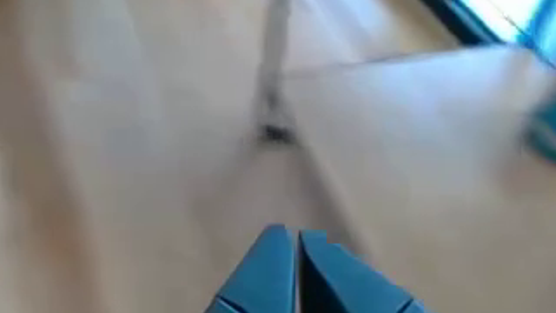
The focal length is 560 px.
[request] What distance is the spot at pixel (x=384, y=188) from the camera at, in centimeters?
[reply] 29.5 cm
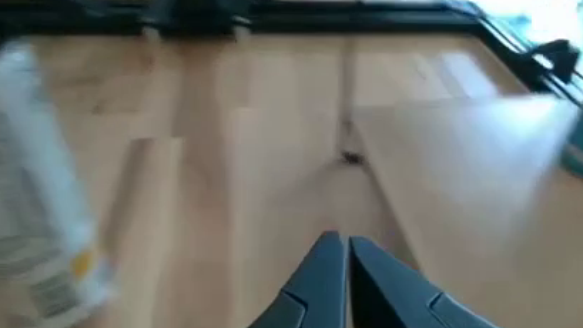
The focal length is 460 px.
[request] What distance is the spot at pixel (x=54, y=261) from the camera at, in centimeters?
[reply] 22.7 cm
